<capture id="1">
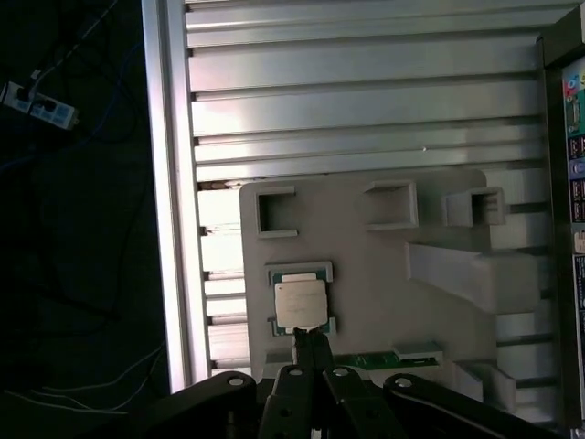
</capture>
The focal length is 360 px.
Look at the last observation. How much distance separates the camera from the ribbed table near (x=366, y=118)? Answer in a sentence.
Its depth is about 12.6 inches.
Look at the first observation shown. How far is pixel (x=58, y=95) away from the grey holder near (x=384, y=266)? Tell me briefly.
~48.9 inches
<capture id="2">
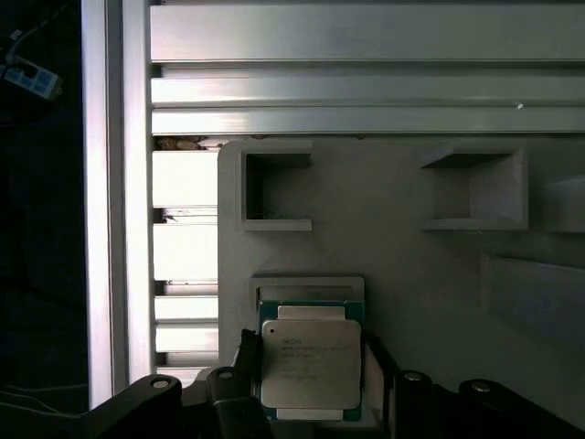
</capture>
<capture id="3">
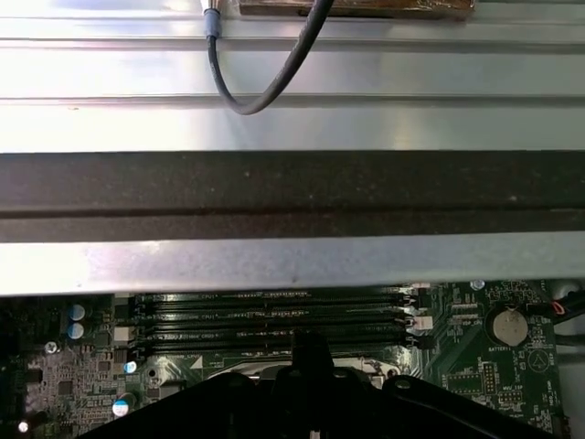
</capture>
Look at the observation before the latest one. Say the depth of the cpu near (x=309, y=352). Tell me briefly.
Maybe 6.0 inches.
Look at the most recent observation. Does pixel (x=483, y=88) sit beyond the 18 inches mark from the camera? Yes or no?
no
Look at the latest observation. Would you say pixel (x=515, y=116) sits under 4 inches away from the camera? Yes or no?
no
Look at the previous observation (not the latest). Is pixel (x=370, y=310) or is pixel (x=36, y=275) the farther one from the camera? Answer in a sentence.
Pixel (x=36, y=275) sits farther back.
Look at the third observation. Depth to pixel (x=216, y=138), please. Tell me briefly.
Depth: 9.3 inches.
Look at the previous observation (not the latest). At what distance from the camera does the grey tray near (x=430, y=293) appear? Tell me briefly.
7.5 inches, roughly.
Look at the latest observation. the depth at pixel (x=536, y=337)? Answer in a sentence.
I'd say 8.1 inches.
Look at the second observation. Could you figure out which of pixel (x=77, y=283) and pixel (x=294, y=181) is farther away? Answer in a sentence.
The farther one is pixel (x=77, y=283).
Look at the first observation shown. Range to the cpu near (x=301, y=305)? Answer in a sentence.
That's 11.8 inches.
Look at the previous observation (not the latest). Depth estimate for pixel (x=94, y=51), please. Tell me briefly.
Around 7.6 inches.
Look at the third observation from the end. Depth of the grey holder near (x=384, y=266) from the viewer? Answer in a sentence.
It's about 12.4 inches away.
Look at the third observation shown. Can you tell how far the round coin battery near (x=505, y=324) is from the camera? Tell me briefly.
Close to 7.8 inches.
